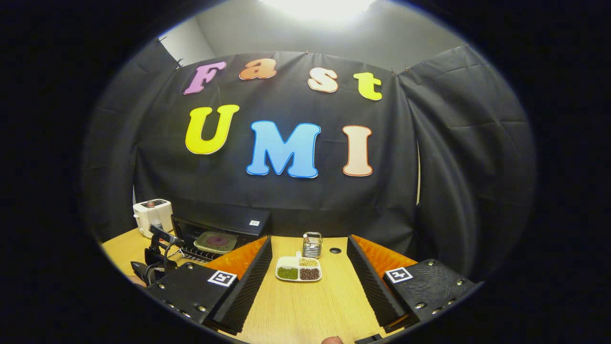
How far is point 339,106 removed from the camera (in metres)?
0.729

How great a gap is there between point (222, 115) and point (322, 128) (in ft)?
1.761

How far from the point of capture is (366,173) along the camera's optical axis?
28.62 inches

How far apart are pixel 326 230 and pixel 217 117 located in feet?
2.879

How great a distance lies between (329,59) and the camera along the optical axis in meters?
0.750

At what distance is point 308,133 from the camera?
2.301ft

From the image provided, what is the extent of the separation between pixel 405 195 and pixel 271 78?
1.067 metres

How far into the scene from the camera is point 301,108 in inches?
27.76

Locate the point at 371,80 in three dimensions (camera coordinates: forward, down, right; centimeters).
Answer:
(77.7, -73.1, 43.7)

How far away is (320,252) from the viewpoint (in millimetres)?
520

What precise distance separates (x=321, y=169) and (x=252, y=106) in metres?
0.509

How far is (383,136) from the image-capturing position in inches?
29.58

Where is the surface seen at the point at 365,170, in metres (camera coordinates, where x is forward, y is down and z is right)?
(0.727, -0.027, 0.296)

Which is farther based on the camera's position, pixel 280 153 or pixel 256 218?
pixel 280 153

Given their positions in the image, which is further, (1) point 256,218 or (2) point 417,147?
(2) point 417,147

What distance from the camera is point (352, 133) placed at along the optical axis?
2.388 ft

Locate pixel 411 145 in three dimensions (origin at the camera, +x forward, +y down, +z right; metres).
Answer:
(0.731, -0.200, 0.615)

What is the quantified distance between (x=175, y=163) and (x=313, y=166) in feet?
2.595

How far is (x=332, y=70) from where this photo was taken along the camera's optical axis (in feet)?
2.441

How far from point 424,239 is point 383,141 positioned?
67.5 centimetres
